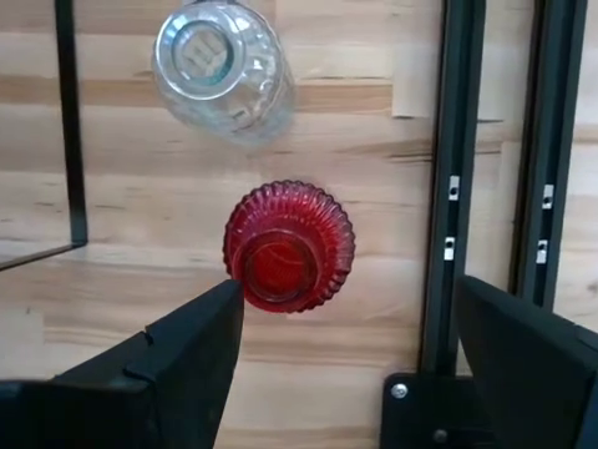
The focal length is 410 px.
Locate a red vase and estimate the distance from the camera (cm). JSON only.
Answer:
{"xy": [288, 246], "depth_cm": 14.4}

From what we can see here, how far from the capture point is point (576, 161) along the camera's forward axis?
0.246m

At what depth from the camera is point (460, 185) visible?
0.236 meters

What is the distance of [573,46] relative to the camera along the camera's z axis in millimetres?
221

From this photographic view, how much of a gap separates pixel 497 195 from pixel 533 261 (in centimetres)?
4.6

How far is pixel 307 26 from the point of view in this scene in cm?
24.9

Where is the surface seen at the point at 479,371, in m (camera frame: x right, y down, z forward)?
(0.041, 0.033, 0.090)

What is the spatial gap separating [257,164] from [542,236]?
18.0cm

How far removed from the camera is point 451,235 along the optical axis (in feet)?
0.794

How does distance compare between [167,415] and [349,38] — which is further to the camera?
[349,38]

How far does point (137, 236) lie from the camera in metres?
0.273

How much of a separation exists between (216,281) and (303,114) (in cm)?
12.4

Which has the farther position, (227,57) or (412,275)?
(412,275)

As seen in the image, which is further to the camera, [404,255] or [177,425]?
[404,255]

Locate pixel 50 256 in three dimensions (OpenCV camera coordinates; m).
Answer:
(-0.169, 0.022, 0.279)

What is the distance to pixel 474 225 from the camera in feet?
0.836

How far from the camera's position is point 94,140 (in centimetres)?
26.7

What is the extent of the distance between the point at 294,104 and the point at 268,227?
12.6 cm
